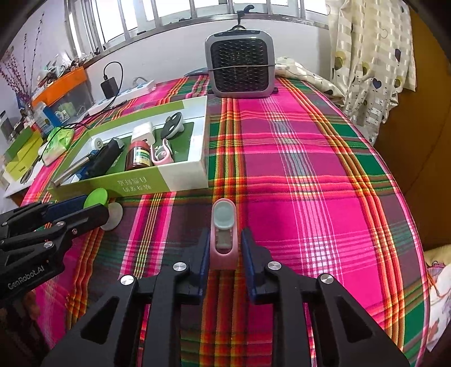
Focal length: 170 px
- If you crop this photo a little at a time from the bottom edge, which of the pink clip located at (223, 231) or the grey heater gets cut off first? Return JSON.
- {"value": "the pink clip"}
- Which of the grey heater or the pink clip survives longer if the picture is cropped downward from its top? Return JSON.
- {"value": "the pink clip"}
